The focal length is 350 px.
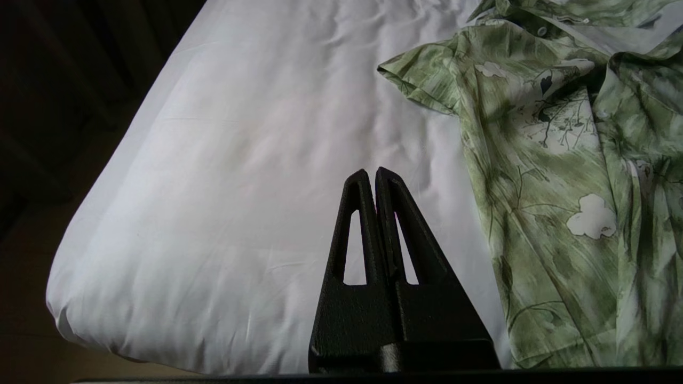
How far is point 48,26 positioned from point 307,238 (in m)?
0.98

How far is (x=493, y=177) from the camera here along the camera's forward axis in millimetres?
342

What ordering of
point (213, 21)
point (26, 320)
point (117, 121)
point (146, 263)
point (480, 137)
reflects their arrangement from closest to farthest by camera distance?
1. point (146, 263)
2. point (480, 137)
3. point (213, 21)
4. point (26, 320)
5. point (117, 121)

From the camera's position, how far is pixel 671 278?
291 millimetres

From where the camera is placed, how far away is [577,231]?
1.019 feet

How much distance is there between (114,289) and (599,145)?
461 mm

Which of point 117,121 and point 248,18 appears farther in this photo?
point 117,121

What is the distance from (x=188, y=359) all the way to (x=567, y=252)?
0.32 m

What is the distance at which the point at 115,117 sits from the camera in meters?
1.16

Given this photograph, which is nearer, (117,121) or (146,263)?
(146,263)

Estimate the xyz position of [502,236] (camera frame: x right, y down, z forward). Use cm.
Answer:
(14.3, 3.3, 30.1)

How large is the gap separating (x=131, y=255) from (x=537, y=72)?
461mm

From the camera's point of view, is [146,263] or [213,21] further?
[213,21]

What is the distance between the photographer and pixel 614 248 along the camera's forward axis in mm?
295

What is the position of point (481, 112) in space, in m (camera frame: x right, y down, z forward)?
(0.157, -0.093, 0.378)

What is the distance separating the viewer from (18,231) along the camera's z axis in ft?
3.08

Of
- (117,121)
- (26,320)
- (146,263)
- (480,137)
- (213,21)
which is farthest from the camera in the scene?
(117,121)

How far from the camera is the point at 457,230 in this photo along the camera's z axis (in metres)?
0.31

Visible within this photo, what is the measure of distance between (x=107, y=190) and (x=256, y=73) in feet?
0.69

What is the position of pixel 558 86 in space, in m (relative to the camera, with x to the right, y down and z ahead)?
(0.263, -0.133, 0.409)

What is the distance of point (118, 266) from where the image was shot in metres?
0.26

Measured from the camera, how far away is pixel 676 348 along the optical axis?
274 mm

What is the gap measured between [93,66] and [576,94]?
1253mm
